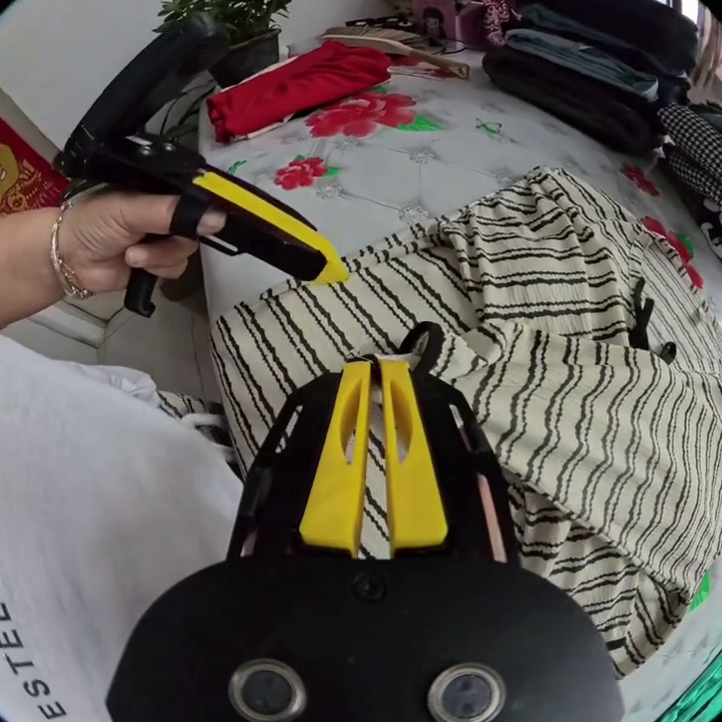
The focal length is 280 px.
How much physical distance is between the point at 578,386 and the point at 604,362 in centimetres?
3.6

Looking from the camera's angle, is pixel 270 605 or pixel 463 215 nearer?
pixel 270 605

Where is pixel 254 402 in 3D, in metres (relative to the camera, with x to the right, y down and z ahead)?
(-0.094, 0.036, 0.235)

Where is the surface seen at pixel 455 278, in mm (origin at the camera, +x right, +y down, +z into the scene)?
(87, -77, 245)

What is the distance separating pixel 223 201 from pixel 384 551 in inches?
9.98

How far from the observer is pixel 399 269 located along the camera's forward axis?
0.258 m

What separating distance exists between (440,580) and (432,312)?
0.714ft

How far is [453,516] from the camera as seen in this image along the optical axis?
0.197 ft

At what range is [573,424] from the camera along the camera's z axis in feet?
0.599

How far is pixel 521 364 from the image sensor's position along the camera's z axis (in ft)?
0.685

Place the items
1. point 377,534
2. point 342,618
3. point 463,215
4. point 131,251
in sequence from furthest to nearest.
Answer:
point 463,215, point 377,534, point 131,251, point 342,618

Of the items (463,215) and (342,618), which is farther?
(463,215)

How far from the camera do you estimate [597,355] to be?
0.628 ft

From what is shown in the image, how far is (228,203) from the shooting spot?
12.0 centimetres

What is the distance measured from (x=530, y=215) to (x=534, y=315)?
0.131m

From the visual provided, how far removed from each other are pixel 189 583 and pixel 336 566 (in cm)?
3.2

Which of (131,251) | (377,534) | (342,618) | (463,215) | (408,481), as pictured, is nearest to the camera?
(342,618)

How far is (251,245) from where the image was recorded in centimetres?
13.7

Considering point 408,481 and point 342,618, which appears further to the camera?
point 408,481

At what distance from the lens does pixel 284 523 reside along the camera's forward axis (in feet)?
0.197

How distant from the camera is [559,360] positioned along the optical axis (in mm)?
203

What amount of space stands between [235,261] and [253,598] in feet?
1.054

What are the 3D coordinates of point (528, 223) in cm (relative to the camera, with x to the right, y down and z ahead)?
(18.1, -15.0, 25.1)
